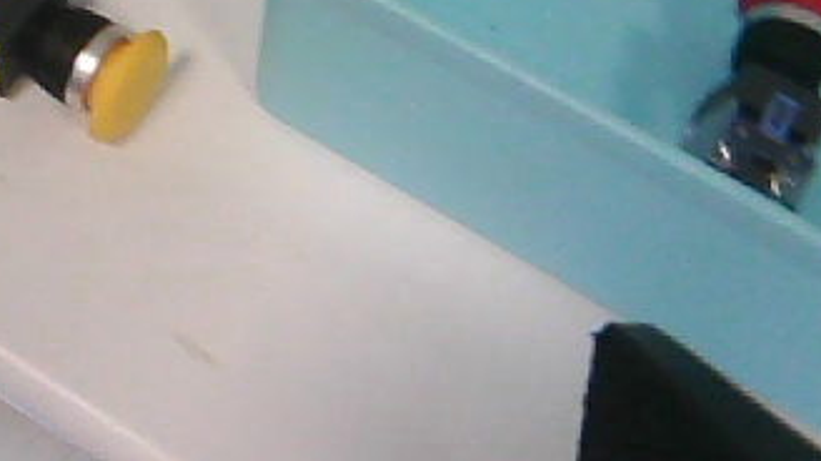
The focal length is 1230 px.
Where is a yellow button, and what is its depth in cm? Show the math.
Pixel: (131, 78)
Edges: (93, 134), (160, 34)
Size in the image = √((160 - 93)² + (134 - 34)²) = 120 px
Physical size ≈ 3.6 cm
Distance from the camera = focal length · physical size / size in the image = 1230 · 3.6 / 120 = 36.9 cm
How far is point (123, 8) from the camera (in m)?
0.408
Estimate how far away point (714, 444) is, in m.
0.091
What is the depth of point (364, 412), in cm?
36.2
